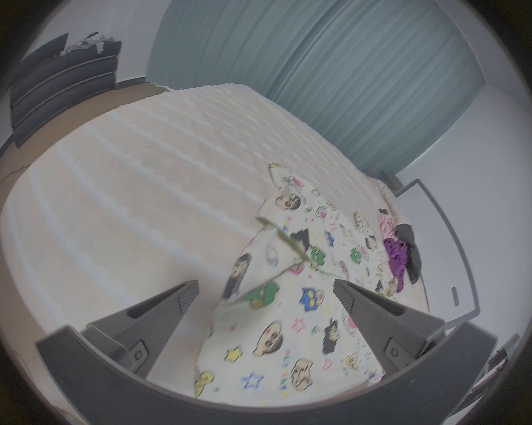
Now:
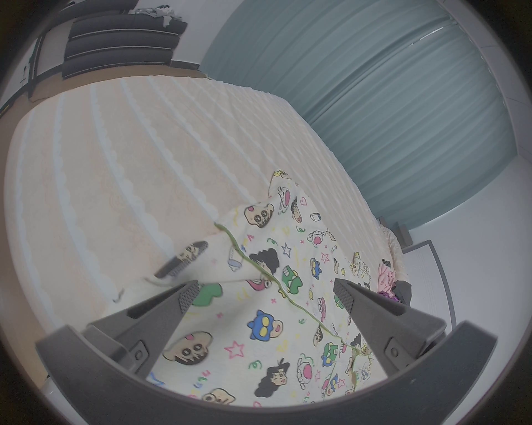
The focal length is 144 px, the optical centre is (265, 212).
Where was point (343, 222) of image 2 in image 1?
[336, 189]
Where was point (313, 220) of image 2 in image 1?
[314, 197]
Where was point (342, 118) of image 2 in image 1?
[305, 85]
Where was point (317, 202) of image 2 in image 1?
[310, 179]
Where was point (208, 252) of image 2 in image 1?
[252, 260]
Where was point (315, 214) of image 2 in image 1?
[314, 191]
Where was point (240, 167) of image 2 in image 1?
[239, 174]
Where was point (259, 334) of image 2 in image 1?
[309, 306]
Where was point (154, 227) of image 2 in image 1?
[201, 260]
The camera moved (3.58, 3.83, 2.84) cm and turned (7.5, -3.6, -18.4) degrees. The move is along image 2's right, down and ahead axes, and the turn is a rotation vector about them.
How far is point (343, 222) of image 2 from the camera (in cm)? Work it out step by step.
In image 1: (336, 189)
Lens distortion: too large to triangulate
Depth ≈ 49.5 cm
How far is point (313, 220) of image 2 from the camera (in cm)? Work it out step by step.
In image 1: (314, 197)
Lens distortion: small
Corrected for the turn = (314, 197) rotated by (-7.5, 3.6, 18.4) degrees = (324, 234)
Shift in y = 234 - 220 = 14 px
Pixels from centre = 234 - 212 = 22 px
Depth = (focal length × move down - pixels from centre × move ahead) / shift = (144 × 3.83 - 22 × 2.84) / 14 = (551.52 - 62.48) / 14 = 489.04 / 14 = 34.9 cm
